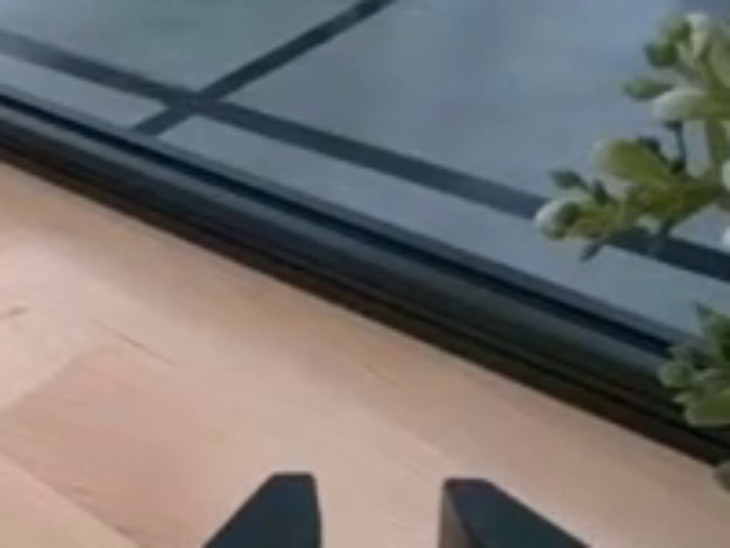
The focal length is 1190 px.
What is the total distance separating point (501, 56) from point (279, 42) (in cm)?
56.1

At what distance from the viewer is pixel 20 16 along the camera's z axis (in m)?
3.326

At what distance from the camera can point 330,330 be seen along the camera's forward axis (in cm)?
33.4

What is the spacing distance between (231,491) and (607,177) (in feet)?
0.501

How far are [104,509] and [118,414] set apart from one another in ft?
0.115

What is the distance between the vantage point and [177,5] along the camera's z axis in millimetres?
3272

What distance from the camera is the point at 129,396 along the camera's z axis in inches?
12.43

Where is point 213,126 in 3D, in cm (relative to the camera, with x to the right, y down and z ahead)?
(-34.3, -32.6, 262.8)

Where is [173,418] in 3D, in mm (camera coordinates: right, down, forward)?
(-51, 38, 306)

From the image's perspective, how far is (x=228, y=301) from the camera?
350 mm

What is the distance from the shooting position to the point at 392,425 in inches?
11.85

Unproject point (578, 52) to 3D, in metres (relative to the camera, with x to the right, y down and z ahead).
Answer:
(0.484, -0.506, 2.815)

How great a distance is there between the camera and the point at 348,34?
9.793 feet

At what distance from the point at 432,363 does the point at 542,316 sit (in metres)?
0.032

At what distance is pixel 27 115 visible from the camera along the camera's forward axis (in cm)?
44.1

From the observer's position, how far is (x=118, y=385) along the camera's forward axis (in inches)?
12.56

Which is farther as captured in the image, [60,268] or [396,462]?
[60,268]

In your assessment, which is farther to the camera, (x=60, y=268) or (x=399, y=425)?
(x=60, y=268)

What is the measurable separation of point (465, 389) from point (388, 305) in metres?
0.043

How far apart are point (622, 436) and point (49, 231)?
0.665 ft
